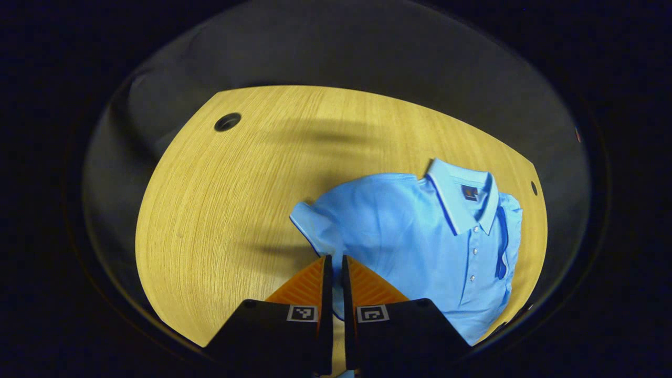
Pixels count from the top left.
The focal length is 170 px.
Can you tell me which is farther away, the point at x=257, y=122 or the point at x=195, y=218? the point at x=257, y=122
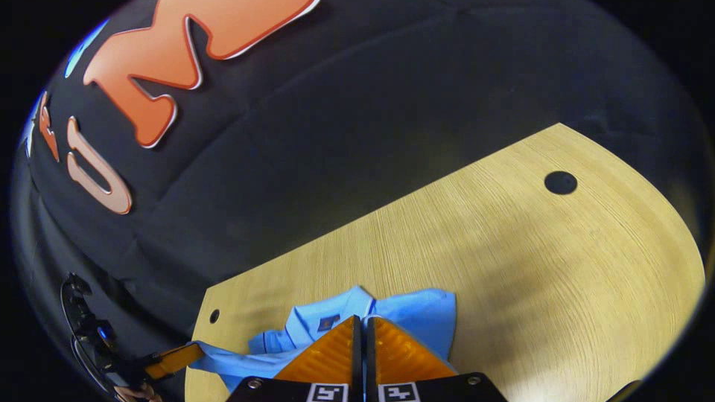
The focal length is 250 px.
Can you tell me which is farther away, the point at x=243, y=208 or the point at x=476, y=136? the point at x=243, y=208
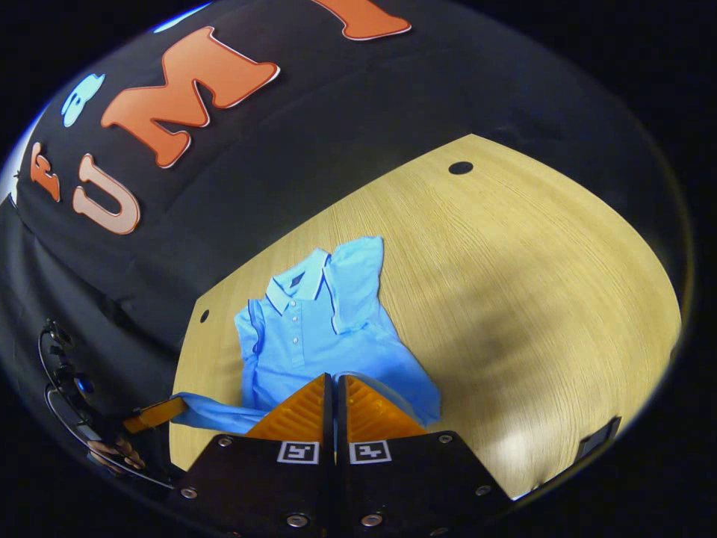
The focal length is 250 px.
Can you tell me which is farther away, the point at x=272, y=204 or the point at x=245, y=175? the point at x=272, y=204
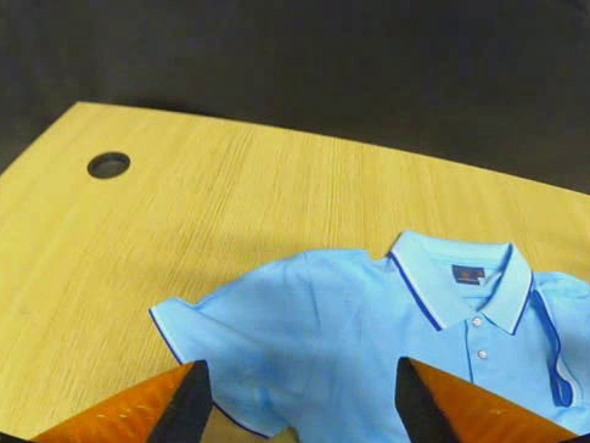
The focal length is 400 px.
Can you tell me which is farther away, the point at x=531, y=17 or the point at x=39, y=13? the point at x=39, y=13
